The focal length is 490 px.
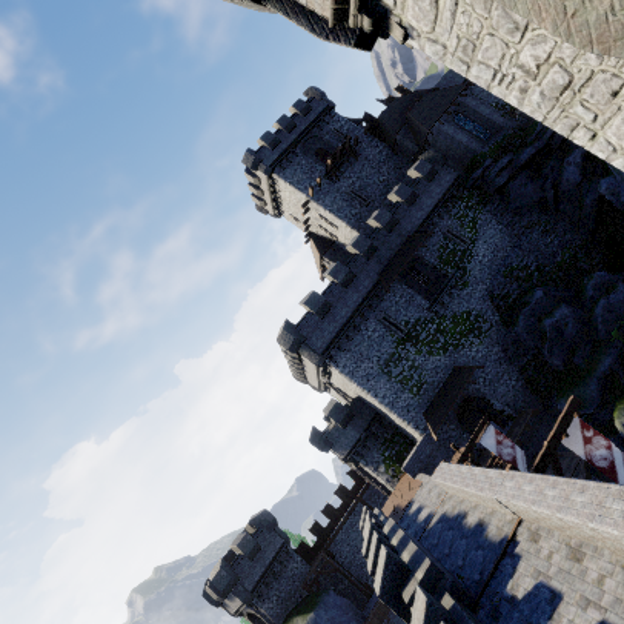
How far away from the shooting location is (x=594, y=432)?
1687cm

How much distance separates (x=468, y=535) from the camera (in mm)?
19454

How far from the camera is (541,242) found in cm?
3879

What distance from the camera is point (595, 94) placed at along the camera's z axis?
6336 millimetres

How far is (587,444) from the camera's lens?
1677 cm

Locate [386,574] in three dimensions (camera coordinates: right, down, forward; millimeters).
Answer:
(2501, 8244, 16953)

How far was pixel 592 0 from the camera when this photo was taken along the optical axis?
346 centimetres

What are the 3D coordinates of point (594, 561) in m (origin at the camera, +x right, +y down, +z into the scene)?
(6.30, 5.44, 11.27)

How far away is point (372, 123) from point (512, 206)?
60.7 ft

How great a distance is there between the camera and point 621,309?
32.2 m

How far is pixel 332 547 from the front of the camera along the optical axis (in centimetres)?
4845

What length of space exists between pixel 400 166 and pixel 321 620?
39.5 meters

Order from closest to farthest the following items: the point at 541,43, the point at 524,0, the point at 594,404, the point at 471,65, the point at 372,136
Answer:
1. the point at 524,0
2. the point at 541,43
3. the point at 471,65
4. the point at 594,404
5. the point at 372,136

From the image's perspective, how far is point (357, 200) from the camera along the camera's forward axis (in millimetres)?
46616

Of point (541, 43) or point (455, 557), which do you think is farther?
point (455, 557)

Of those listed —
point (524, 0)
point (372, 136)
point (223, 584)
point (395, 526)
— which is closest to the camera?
point (524, 0)

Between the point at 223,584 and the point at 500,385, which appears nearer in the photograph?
the point at 500,385

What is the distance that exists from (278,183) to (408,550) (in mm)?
37861

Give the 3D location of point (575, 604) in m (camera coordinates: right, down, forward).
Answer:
(5.72, 6.18, 11.08)

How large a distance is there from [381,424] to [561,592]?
29320 mm

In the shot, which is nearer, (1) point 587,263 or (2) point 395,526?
(2) point 395,526

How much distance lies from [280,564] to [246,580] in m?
3.16

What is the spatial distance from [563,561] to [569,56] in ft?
38.3
